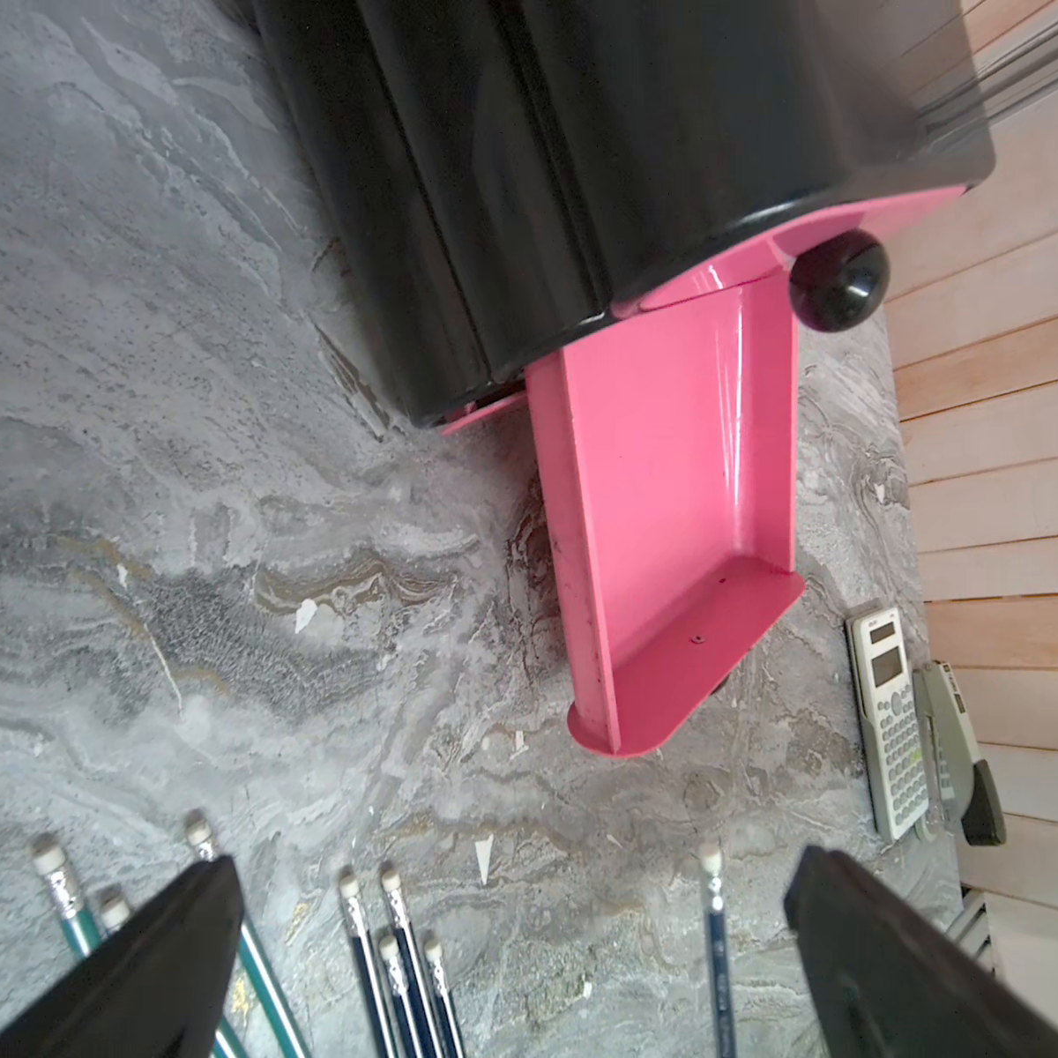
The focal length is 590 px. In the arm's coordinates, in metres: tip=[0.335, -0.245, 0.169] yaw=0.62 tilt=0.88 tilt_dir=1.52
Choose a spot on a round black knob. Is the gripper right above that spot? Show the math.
Round black knob: pixel (841, 273)
Where the gripper would land: (264, 752)
Offset right in the picture ≈ 0.128 m
Offset up in the picture ≈ 0.146 m
Picture right, in the arm's axes = (cos(yaw), sin(yaw)) = (cos(0.62), sin(0.62)) = (0.814, 0.581)
Picture up, in the arm's axes = (-sin(yaw), cos(yaw)) = (-0.581, 0.814)
Move = offset right × picture right + offset up × picture up = 0.128 × (0.814, 0.581) + 0.146 × (-0.581, 0.814) = (0.019, 0.193) m
New position = tip + move = (0.335, -0.245) + (0.019, 0.193) = (0.354, -0.052) m
Distance to move = √(0.019² + 0.193²) = 0.194 m
Lined up (within 0.02 m)? 0.194 ≥ 0.02, so no
